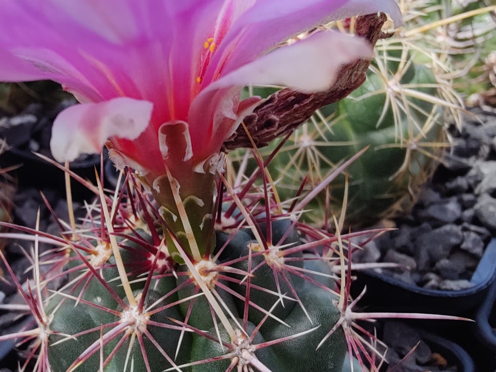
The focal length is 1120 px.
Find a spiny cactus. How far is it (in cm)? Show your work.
Pixel: (196, 352)
Edges: (30, 338), (370, 368)
Size in pixels = √((370 − 30)² + (368 − 338)²) = 341 px
True size ≈ 5.6 cm
Distance from the camera = focal length × true size / size in pixels = 1120 × 5.6 / 341 = 18.4 cm
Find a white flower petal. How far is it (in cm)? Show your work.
Pixel: (300, 64)
Edges: (204, 90), (370, 45)
Size in pixels = √((370 − 204)² + (90 − 45)²) = 172 px
True size ≈ 2.0 cm
Distance from the camera = focal length × true size / size in pixels = 1120 × 2.0 / 172 = 13.0 cm
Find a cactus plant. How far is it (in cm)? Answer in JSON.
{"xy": [163, 102], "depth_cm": 15.4}
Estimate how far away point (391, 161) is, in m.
0.267
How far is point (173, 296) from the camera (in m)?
0.180
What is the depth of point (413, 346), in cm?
24.4
